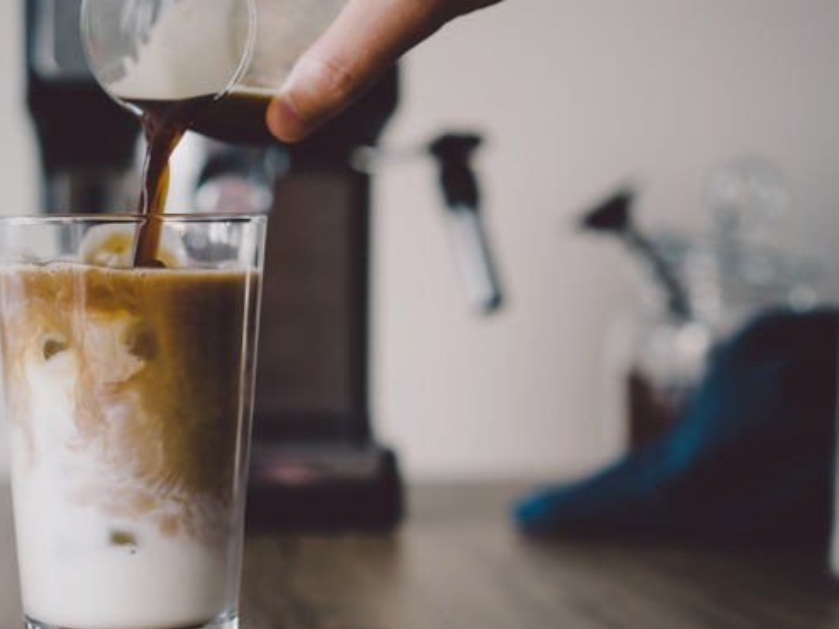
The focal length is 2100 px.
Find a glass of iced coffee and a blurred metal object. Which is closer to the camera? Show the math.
Glass of iced coffee: pixel (127, 428), depth ~ 66.5 cm
Blurred metal object: pixel (466, 219), depth ~ 106.0 cm
Depths: 66.5 < 106.0
Closer: glass of iced coffee
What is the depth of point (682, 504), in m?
1.072
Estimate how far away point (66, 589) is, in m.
0.679
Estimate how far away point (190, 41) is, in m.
0.682
